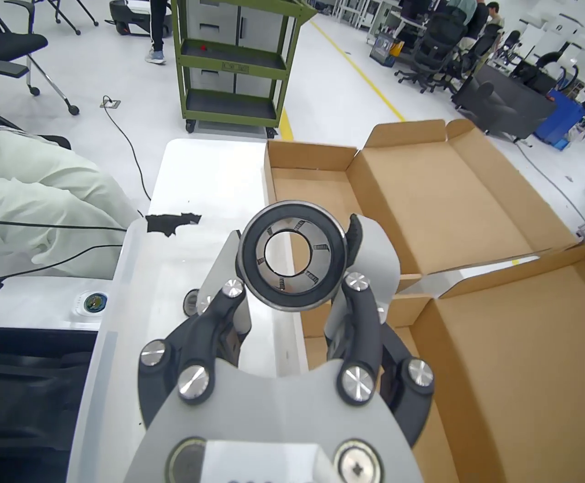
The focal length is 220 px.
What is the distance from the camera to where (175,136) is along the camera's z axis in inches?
55.75

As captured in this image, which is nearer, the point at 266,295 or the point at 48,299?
the point at 266,295

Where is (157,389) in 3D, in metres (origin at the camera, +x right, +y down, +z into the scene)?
(-0.038, 0.047, 0.062)

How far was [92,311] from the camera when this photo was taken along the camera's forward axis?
468 mm

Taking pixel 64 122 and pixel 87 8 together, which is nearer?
pixel 64 122

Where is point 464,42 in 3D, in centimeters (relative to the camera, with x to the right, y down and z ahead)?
(221.5, -235.7, 246.7)

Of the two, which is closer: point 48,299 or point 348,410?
point 348,410

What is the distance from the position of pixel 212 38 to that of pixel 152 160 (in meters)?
0.866

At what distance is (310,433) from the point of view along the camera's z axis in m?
0.049

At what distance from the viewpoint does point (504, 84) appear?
218.9 cm

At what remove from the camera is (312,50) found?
2932 millimetres

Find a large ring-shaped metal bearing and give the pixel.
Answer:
[293,257]

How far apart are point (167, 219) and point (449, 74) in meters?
4.232

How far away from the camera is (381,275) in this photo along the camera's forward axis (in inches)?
3.72

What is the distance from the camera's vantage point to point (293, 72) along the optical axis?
2.346 metres

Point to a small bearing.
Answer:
[190, 302]

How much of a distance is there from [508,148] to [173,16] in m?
3.618

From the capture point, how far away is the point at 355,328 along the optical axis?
0.071m

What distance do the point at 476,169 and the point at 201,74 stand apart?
1720 mm
